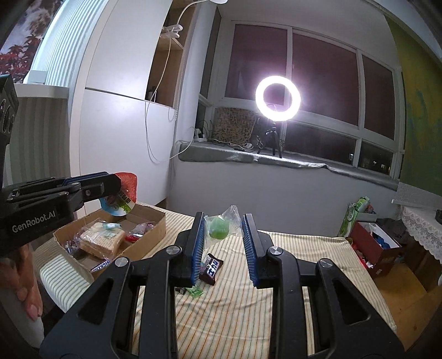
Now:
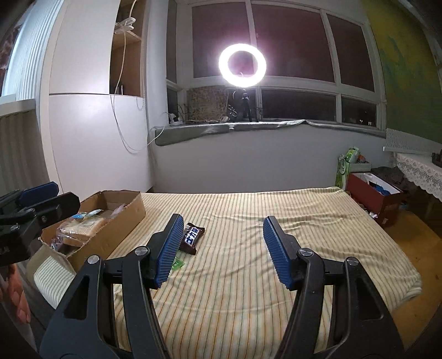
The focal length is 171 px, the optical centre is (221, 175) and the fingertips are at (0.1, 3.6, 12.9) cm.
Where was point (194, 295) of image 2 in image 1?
[211, 322]
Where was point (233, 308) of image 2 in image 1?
[244, 336]
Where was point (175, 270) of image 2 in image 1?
[195, 297]
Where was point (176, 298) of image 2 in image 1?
[195, 323]
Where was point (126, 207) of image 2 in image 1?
[152, 228]
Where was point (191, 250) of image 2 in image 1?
[211, 281]
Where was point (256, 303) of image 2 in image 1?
[263, 333]
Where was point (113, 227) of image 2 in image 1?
[138, 246]
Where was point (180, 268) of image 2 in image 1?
[200, 296]
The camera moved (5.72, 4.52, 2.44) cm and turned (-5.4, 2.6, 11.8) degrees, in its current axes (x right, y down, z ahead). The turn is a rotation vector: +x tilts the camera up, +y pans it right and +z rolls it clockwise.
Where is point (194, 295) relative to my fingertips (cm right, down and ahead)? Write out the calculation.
In image 1: (211, 322)
Lens distortion: too large to triangulate
Depth ≈ 18.4 cm
Right of the camera ≈ -3.7 cm
Down from the camera ≈ 16.2 cm
From the fingertips = (right, down, depth) − fingertips = (-3.7, 16.2, 18.4) − (0.1, 3.6, 12.9) = (-3.8, 12.6, 5.5) cm
Between the fingers? no
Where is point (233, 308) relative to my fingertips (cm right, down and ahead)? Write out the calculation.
In image 1: (244, 336)
Lens distortion: too large to triangulate
Depth ≈ 16.2 cm
Right of the camera ≈ 1.5 cm
Down from the camera ≈ 16.5 cm
From the fingertips = (right, down, depth) − fingertips = (1.5, 16.5, 16.2) − (0.1, 3.6, 12.9) = (1.4, 12.9, 3.3) cm
Between the fingers? no
